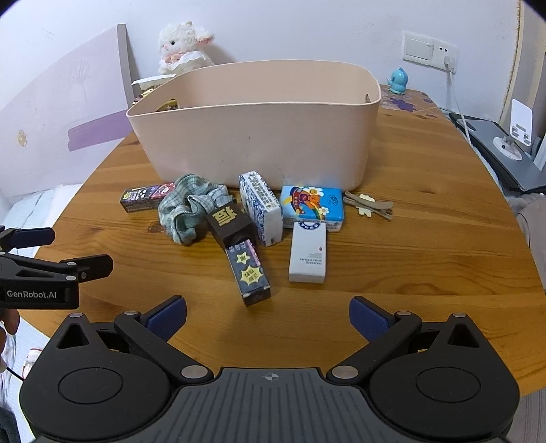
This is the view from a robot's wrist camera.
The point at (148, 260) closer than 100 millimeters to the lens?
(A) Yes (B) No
B
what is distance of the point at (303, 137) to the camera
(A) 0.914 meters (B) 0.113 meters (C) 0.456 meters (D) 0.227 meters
D
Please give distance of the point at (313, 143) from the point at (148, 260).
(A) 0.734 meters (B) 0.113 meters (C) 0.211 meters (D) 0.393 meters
C
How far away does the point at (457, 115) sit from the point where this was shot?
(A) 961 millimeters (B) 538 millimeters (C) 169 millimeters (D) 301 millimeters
B
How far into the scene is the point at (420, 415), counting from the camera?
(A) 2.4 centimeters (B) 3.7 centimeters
B
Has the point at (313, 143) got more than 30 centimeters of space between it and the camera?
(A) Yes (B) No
B
